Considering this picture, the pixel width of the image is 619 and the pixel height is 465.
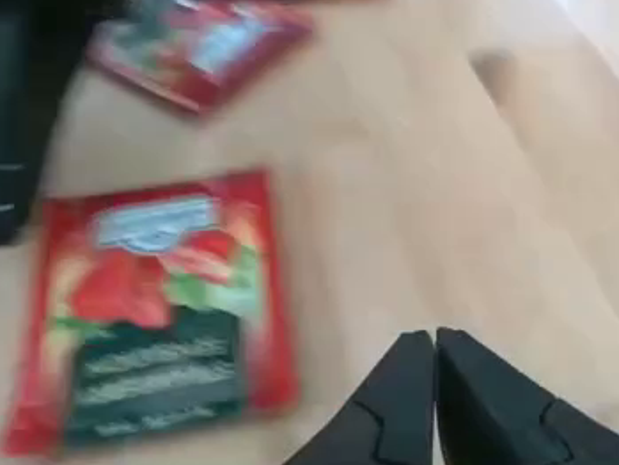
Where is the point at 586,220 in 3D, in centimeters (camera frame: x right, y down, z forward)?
(7.8, -0.3, 15.4)

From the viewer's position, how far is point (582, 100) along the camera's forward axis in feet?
0.601

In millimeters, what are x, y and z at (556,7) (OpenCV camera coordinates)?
(97, -88, 216)

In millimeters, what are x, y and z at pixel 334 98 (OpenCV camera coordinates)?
(9, -45, 196)

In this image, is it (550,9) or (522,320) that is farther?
(550,9)

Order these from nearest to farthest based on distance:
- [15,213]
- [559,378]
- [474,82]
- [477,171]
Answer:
[559,378]
[15,213]
[477,171]
[474,82]

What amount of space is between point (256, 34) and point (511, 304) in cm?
14.0

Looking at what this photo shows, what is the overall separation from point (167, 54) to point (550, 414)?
0.191 metres

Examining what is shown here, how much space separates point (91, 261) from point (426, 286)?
3.59 inches

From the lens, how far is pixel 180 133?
192 millimetres

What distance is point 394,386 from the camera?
79mm

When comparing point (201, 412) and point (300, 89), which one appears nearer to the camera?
point (201, 412)

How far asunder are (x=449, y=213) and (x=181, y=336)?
0.079 m

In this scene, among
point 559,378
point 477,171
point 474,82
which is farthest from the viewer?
point 474,82

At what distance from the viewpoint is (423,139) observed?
180mm

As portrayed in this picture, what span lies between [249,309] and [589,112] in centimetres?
12.6

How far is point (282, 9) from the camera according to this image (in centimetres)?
22.9

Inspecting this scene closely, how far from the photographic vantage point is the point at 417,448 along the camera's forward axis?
2.42 inches

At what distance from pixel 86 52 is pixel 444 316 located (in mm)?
123

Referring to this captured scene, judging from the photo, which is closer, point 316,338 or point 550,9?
point 316,338

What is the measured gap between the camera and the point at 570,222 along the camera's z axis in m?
0.155

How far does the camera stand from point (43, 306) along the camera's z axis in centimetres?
15.7

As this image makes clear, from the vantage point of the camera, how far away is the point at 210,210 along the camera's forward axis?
0.559ft
